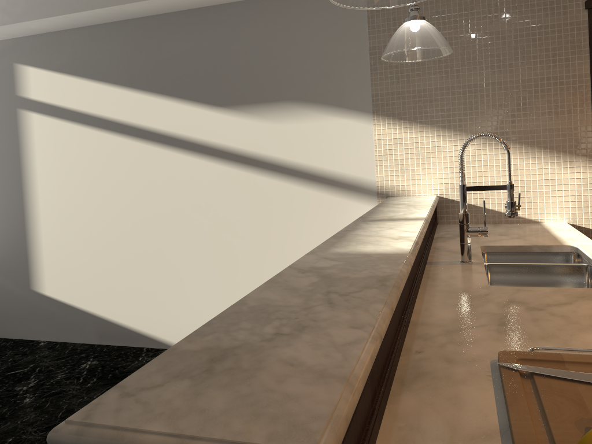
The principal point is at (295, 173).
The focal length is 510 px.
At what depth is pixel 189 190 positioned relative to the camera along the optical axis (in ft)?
12.2

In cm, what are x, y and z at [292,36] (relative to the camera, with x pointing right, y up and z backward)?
(-3, 92, -344)

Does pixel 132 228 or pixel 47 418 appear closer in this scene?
pixel 47 418

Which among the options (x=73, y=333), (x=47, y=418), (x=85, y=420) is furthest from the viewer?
(x=73, y=333)

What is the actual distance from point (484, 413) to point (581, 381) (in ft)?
0.69

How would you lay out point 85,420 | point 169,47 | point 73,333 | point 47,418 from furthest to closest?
point 73,333 > point 169,47 > point 47,418 > point 85,420

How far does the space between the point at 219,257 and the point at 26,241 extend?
1.75 m

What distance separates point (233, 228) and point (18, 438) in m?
1.72

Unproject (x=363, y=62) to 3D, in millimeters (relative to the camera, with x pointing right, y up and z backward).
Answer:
(439, 721, -3296)

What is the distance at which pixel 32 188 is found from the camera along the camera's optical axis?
13.7ft

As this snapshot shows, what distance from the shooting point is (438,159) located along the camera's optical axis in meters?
3.18

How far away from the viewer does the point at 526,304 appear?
4.91ft

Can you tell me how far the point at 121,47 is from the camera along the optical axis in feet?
12.6

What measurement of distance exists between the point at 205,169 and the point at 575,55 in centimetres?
246

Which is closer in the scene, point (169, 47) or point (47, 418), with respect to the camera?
point (47, 418)

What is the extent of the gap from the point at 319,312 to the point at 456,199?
242 cm

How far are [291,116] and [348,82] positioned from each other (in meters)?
0.44

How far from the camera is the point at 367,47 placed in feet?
10.8

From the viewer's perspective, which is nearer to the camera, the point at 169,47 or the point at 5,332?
the point at 169,47

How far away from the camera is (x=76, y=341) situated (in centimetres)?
410

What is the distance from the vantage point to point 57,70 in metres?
4.03

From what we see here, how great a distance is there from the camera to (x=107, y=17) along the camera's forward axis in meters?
3.74

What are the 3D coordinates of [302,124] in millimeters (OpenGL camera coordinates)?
(45, 332, -3443)
